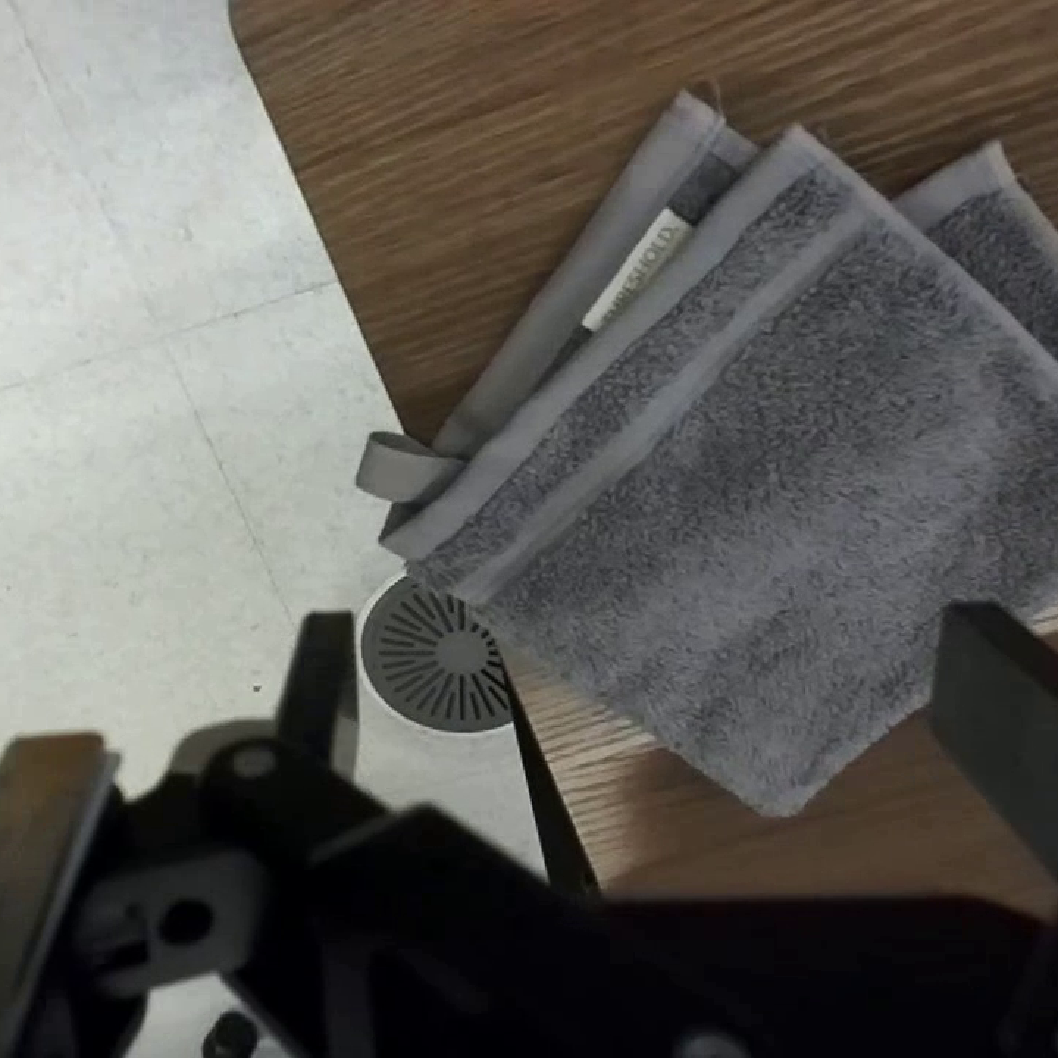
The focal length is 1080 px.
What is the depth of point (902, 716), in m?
0.383
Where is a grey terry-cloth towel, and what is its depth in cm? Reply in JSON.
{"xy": [811, 457], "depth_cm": 33.9}
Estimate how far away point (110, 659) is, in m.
1.310
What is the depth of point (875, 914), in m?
0.094
